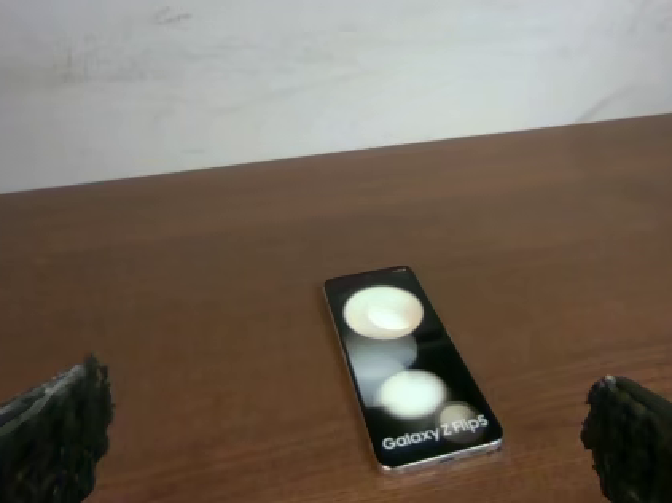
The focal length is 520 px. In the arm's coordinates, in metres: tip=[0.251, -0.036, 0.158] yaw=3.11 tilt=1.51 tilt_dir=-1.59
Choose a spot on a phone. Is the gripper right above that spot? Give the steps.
Phone: at (430, 421)
Spot straight below the gripper: below the picture
Error right in the picture: about 0.030 m
Error up in the picture: about 0.128 m
Picture right, in the arm's axes = (cos(yaw), sin(yaw)) = (cos(3.11), sin(3.11)) = (-1.000, 0.032)
Picture up, in the arm's axes = (-sin(yaw), cos(yaw)) = (-0.032, -1.000)
Move = error right * picture right + error up * picture up = 0.030 * (-1.000, 0.032) + 0.128 * (-0.032, -1.000) = (-0.034, -0.127) m
Target = tip + move = (0.251, -0.036) + (-0.034, -0.127) = (0.217, -0.163) m
Distance to move = sqrt((-0.034)^2 + (-0.127)^2) = 0.131 m
Lined up (within 0.02 m)? 0.131 >= 0.02, so no
